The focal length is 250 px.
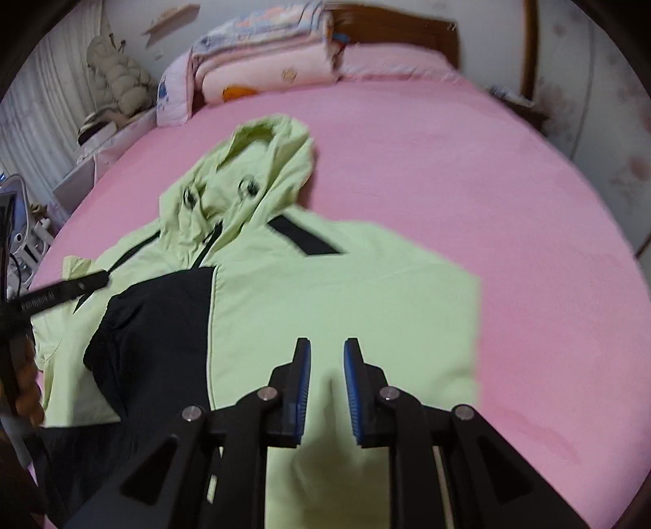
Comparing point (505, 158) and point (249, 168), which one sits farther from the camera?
point (505, 158)

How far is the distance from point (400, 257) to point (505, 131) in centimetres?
61.4

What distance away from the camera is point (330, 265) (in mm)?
231

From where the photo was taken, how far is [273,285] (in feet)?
0.76

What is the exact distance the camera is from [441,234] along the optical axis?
258 millimetres

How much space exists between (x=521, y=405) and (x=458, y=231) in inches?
7.86

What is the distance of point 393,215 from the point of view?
285mm

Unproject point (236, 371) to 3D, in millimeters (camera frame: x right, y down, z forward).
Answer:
(-74, 74, 185)

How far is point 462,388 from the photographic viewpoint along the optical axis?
0.14 m

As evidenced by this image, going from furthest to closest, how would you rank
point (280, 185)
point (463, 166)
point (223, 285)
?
1. point (463, 166)
2. point (280, 185)
3. point (223, 285)

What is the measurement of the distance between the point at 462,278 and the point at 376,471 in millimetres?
184

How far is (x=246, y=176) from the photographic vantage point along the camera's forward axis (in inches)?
11.81

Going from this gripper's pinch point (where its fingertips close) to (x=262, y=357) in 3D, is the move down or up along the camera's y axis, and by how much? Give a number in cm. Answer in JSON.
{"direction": "down", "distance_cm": 2.5}

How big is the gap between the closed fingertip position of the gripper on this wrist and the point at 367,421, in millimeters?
62

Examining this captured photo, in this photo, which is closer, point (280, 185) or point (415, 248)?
point (415, 248)

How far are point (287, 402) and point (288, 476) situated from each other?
0.355 ft

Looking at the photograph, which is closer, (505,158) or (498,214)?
(498,214)

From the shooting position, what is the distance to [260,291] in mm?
229

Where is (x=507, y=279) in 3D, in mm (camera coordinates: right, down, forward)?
(188, -2, 211)

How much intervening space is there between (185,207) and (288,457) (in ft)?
1.08

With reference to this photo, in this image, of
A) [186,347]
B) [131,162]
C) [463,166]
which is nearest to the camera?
[186,347]

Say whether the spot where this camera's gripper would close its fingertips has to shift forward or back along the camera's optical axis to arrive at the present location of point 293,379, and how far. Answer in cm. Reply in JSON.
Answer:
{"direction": "back", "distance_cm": 4.4}

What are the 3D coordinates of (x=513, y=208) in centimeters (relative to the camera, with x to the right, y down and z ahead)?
(26.9, -10.5, 27.4)

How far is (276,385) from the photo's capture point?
0.09 metres

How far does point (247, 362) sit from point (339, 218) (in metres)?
0.19

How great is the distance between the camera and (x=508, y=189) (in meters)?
0.30

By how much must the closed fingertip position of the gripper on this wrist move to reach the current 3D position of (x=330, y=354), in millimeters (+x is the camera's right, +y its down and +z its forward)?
(2, 19, 53)
